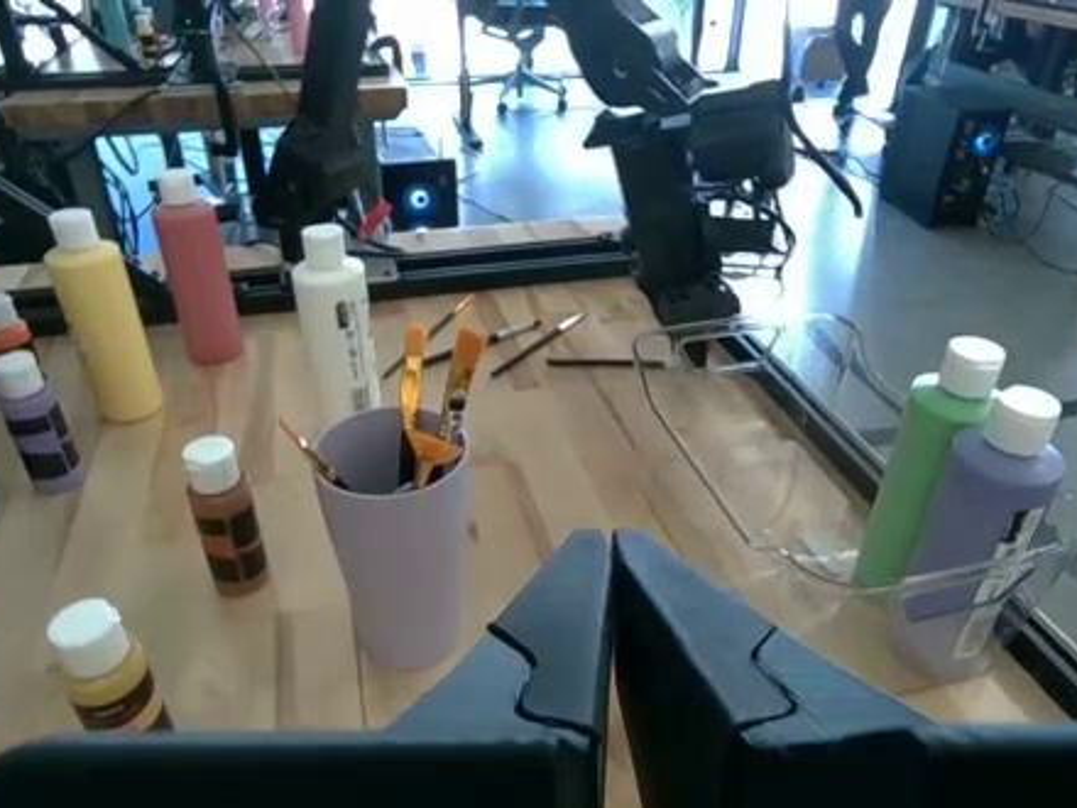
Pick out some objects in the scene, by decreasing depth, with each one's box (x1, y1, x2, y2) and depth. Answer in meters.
1. pink paint bottle: [154, 169, 242, 365], 0.635 m
2. yellow paint bottle: [44, 208, 162, 424], 0.565 m
3. brown paint bottle: [181, 436, 269, 597], 0.441 m
4. paintbrush: [399, 323, 428, 485], 0.405 m
5. green paint bottle: [854, 335, 1006, 588], 0.403 m
6. paintbrush: [436, 328, 487, 441], 0.398 m
7. paintbrush: [409, 428, 465, 490], 0.396 m
8. purple paint bottle: [903, 387, 1065, 673], 0.362 m
9. brown paint bottle: [47, 597, 174, 732], 0.334 m

